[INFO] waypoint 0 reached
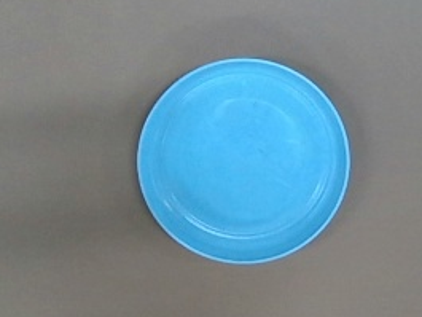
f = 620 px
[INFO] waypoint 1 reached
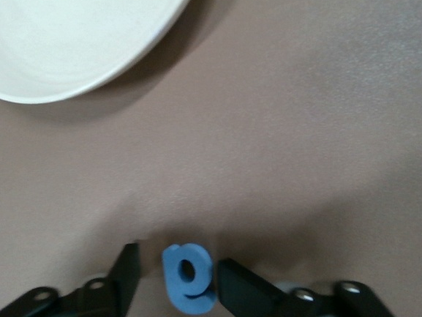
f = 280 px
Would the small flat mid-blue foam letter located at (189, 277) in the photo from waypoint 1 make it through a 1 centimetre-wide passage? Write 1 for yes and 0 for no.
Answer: 0
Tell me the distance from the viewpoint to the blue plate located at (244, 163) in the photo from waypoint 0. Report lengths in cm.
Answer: 59.4 centimetres
